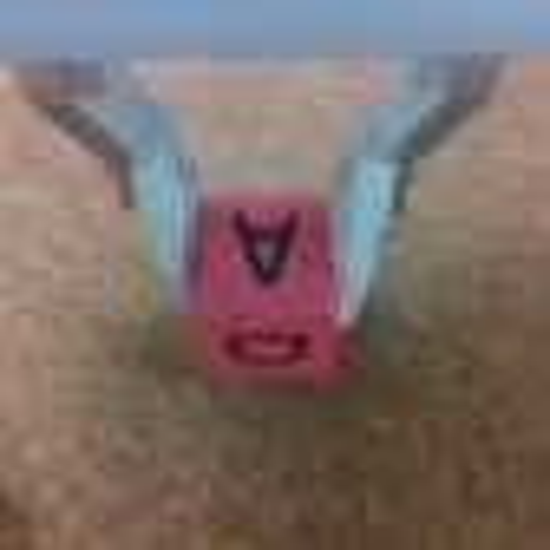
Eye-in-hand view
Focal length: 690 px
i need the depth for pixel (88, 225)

Its depth is about 23.1 centimeters.

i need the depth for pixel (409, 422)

Its depth is about 19.1 centimeters.

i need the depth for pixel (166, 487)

Its depth is about 18.4 centimeters.

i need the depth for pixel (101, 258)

Its depth is about 22.4 centimeters.

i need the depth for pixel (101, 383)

Its depth is about 20.1 centimeters.

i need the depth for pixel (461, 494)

Its depth is about 18.0 centimeters.

